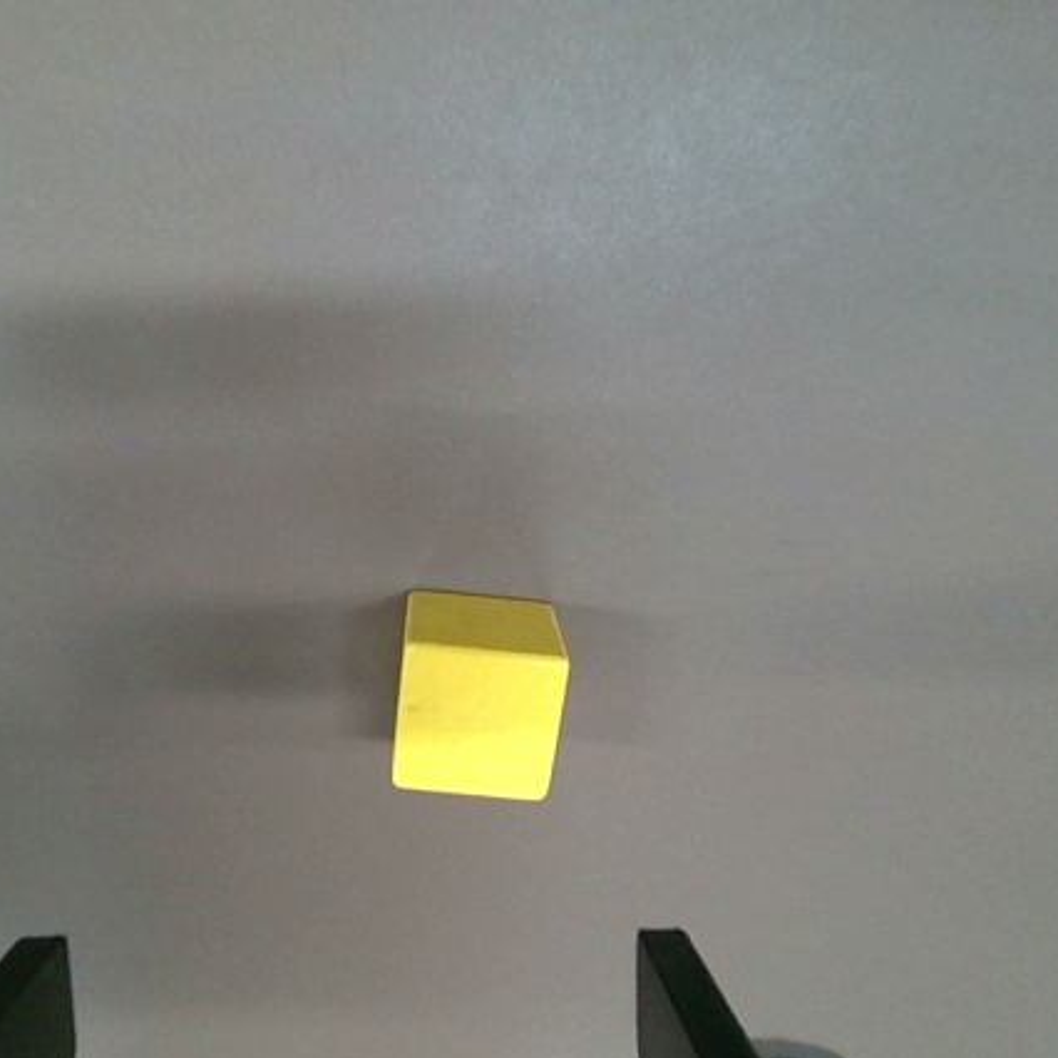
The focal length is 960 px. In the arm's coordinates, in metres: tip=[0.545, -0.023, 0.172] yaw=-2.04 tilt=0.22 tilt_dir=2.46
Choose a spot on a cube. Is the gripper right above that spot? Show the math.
Cube: at (480, 694)
Where the gripper would land: (396, 666)
Gap right in the image ≈ 0.025 m
Gap up in the image ≈ -0.009 m
Image right, in the arm's axes = (cos(yaw), sin(yaw)) = (cos(-2.04), sin(-2.04)) = (-0.452, -0.892)
Image up, in the arm's axes = (-sin(yaw), cos(yaw)) = (0.892, -0.452)
Move = gap right × image right + gap up × image up = 0.025 × (-0.452, -0.892) + (-0.009) × (0.892, -0.452) = (-0.019, -0.018) m
Target = tip + move = (0.545, -0.023) + (-0.019, -0.018) = (0.526, -0.041) m
Length of the move = √((-0.019)² + (-0.018)²) = 0.026 m
Lined up (within 0.02 m)? 0.026 ≥ 0.02, so no
